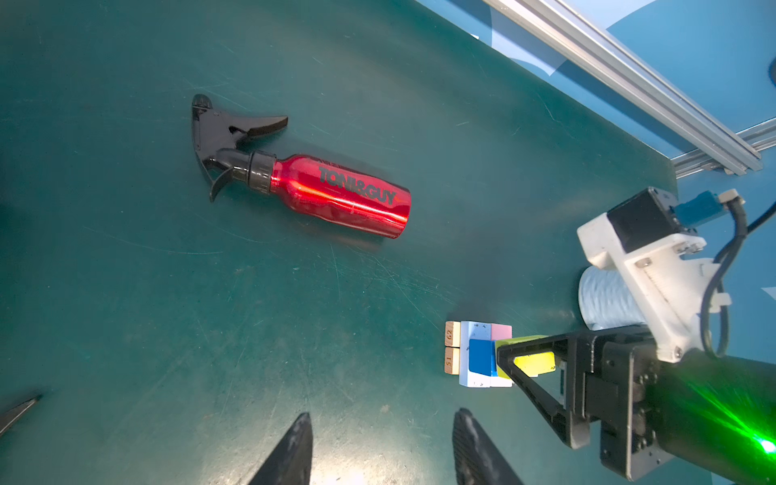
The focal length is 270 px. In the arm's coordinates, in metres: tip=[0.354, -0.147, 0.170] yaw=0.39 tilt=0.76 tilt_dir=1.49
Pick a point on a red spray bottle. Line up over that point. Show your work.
Red spray bottle: at (336, 195)
Where the gripper would land: (307, 364)
Offset right in the picture: about 0.008 m
Offset up in the picture: about 0.128 m
Picture right, in the arm's axes = (cos(yaw), sin(yaw)) = (cos(0.39), sin(0.39)) = (0.925, 0.380)
Picture up, in the arm's axes = (-sin(yaw), cos(yaw)) = (-0.380, 0.925)
Move = offset right * picture right + offset up * picture up = 0.008 * (0.925, 0.380) + 0.128 * (-0.380, 0.925) = (-0.041, 0.121) m
Target = tip + move = (0.354, -0.147) + (-0.041, 0.121) = (0.313, -0.026) m
Length of the move = sqrt((-0.041)^2 + 0.121^2) = 0.128 m
Lined up before the move (within 0.02 m)? 0.128 >= 0.02, so no
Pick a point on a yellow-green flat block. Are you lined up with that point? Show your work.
Yellow-green flat block: at (534, 363)
Where the gripper would land: (307, 364)
Offset right in the picture: about 0.174 m
Offset up in the picture: about 0.002 m
Picture right, in the arm's axes = (cos(yaw), sin(yaw)) = (cos(0.39), sin(0.39)) = (0.925, 0.380)
Picture up, in the arm's axes = (-sin(yaw), cos(yaw)) = (-0.380, 0.925)
Move = offset right * picture right + offset up * picture up = 0.174 * (0.925, 0.380) + 0.002 * (-0.380, 0.925) = (0.160, 0.068) m
Target = tip + move = (0.354, -0.147) + (0.160, 0.068) = (0.514, -0.079) m
Length of the move = sqrt(0.160^2 + 0.068^2) = 0.174 m
Lined up (within 0.02 m)? 0.174 >= 0.02, so no
